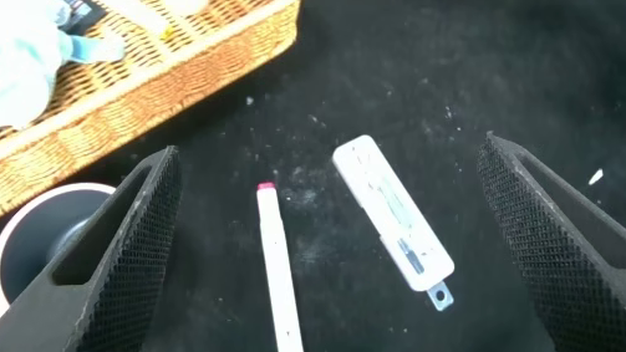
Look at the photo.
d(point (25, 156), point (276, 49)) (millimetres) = 208
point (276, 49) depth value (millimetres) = 349
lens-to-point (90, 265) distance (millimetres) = 79
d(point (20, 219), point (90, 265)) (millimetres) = 190
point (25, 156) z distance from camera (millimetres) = 239
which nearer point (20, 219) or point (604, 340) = point (604, 340)
